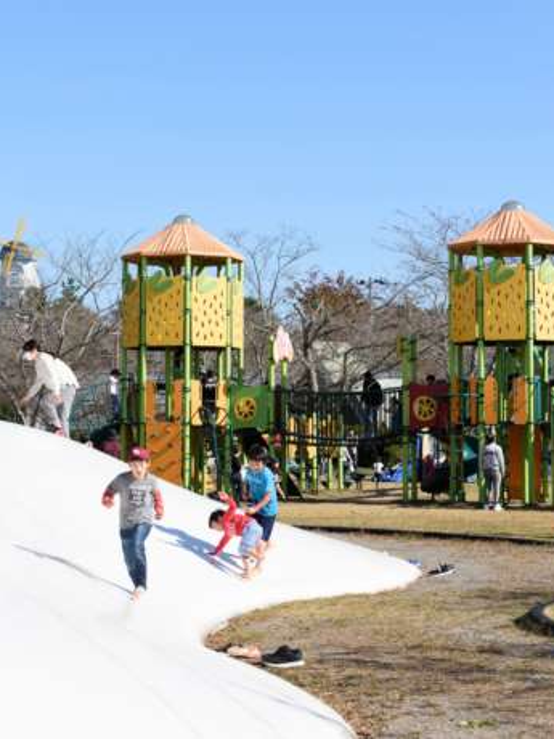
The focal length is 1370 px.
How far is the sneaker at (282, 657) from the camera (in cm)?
1089.1
